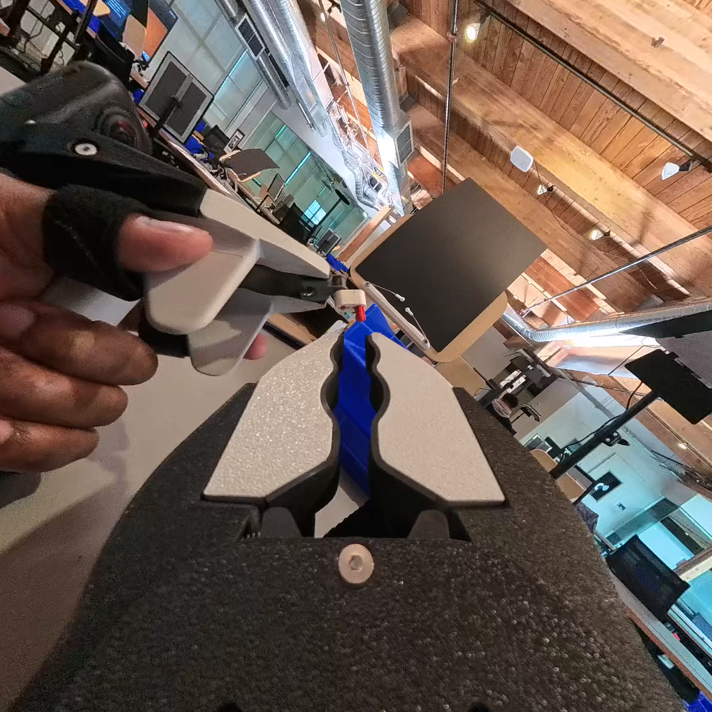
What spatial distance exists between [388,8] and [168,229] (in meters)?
5.08

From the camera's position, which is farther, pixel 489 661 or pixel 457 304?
pixel 457 304

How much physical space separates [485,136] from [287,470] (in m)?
5.21

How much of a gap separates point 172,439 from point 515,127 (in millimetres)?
4203

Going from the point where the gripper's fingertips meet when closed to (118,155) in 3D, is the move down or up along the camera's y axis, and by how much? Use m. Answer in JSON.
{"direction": "up", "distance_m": 0.061}

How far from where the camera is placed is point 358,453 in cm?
31.1

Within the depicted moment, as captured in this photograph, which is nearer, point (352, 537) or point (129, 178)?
point (352, 537)

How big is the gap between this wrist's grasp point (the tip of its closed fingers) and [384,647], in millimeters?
114

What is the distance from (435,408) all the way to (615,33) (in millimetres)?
3124

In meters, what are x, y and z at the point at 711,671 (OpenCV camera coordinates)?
(4.136, 3.665, 3.476)

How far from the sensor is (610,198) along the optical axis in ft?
9.60

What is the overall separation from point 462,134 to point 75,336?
18.276 ft

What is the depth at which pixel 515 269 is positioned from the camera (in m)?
0.73

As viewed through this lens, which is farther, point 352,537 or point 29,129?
point 29,129

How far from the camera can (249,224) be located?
0.12m

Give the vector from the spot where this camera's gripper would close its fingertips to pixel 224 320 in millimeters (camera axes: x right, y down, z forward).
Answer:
(-66, -9, 7)

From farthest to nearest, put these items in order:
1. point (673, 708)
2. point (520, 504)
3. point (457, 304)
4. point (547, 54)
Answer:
point (547, 54), point (457, 304), point (520, 504), point (673, 708)

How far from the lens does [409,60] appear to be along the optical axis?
3.37 m

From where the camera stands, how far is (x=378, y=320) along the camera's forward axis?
1.220 feet

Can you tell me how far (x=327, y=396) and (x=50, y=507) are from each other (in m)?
0.14

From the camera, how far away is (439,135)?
4.47m

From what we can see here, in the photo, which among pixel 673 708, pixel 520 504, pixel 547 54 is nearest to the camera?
pixel 673 708

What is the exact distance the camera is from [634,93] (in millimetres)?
2328

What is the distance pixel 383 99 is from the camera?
3.54 meters

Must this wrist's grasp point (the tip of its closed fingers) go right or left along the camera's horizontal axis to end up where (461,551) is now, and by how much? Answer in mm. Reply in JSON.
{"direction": "right", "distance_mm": 19}

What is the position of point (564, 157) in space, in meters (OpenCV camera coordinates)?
(2.104, -1.999, 3.013)

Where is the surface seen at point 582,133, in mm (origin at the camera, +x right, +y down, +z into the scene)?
(2213, -2177, 2925)
